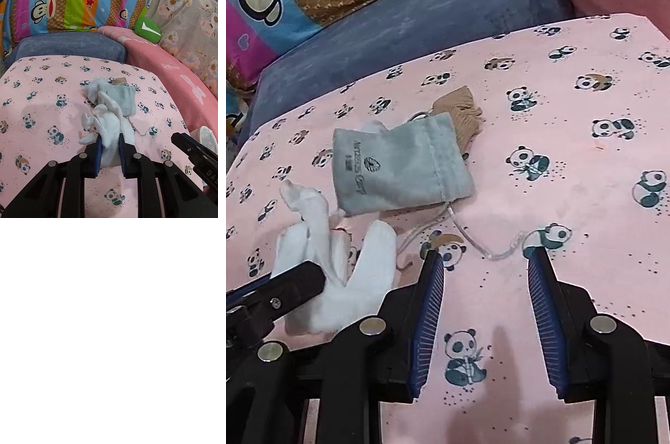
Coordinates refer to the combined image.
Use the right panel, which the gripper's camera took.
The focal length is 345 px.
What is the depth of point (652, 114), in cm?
25.2
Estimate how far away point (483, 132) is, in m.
0.30
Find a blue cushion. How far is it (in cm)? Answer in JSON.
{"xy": [426, 10], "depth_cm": 64.2}
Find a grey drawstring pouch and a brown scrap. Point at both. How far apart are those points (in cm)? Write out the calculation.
Grey drawstring pouch: at (400, 166), depth ≈ 24.0 cm
Brown scrap: at (459, 107), depth ≈ 30.3 cm
Offset across the image ≈ 6.7 cm
Depth offset = 30.3 − 24.0 = 6.3 cm
Straight-line distance = √(offset across the image² + depth offset²) = √(6.7² + 6.3²) = 9.2 cm
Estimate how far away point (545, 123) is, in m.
0.28
